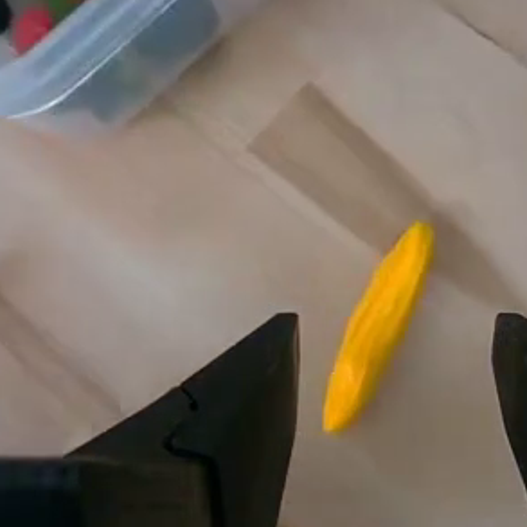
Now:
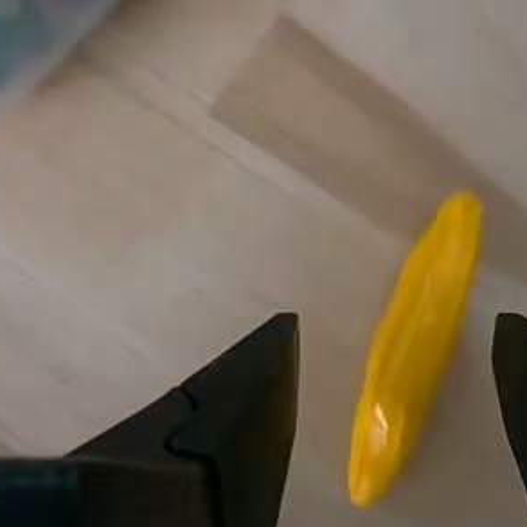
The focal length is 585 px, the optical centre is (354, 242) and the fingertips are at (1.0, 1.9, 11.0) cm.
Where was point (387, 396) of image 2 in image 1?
[353, 358]
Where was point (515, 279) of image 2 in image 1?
[453, 285]
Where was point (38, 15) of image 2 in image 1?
[142, 77]
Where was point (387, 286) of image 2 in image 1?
[362, 284]
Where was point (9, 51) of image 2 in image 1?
[119, 99]
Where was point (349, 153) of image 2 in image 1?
[344, 187]
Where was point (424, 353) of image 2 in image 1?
[381, 329]
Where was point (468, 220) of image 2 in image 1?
[422, 241]
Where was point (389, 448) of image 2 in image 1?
[352, 392]
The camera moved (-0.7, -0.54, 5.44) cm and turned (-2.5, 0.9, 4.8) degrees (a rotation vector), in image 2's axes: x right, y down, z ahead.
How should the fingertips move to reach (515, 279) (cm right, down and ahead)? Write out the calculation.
Same point in image 1: (453, 285)
Lens distortion: small
Corrected for the turn = (453, 285) rotated by (2.5, -0.9, -4.8) degrees = (446, 251)
Shift in x = 446 - 515 = -69 px
Pixels from centre = 446 - 354 = 92 px
Depth = (focal length * move right - pixels from centre * move ahead) / shift = (585 * (-0.7) - 92 * 5.44) / (-69) = (-409.5 - 500.48) / (-69) = -909.98 / (-69) = 13.2 cm
Right of the camera = (x - centre x) * depth / focal length = (515 - 354) * 13.2 / 585 = 3.6 cm
Down from the camera = (y - centre y) * depth / focal length = (279 - 242) * 13.2 / 585 = 0.8 cm
From the fingertips = (right, down, depth) - fingertips = (3.6, 0.8, 13.2) - (1.0, 1.9, 11.0) = (2.6, -1.1, 2.2) cm
Is that point where the fingertips would close? no
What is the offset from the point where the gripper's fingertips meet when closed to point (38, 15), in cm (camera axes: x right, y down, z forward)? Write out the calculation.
Same point in image 1: (142, 77)
Lens distortion: small
Corrected for the turn = (142, 77) rotated by (2.5, -0.9, -4.8) degrees = (114, 67)
Shift in x = 114 - 38 = 76 px
Pixels from centre = 114 - 354 = -240 px
Depth = (focal length * move right - pixels from centre * move ahead) / shift = (585 * (-0.7) - (-240) * 5.44) / 76 = (-409.5 - (-1305.6)) / 76 = 896.1 / 76 = 11.8 cm
Right of the camera = (x - centre x) * depth / focal length = (38 - 354) * 11.8 / 585 = -6.4 cm
Down from the camera = (y - centre y) * depth / focal length = (15 - 242) * 11.8 / 585 = -4.6 cm
From the fingertips = (right, down, depth) - fingertips = (-6.4, -4.6, 11.8) - (1.0, 1.9, 11.0) = (-7.4, -6.5, 0.8) cm
Is that point where the fingertips would close? no
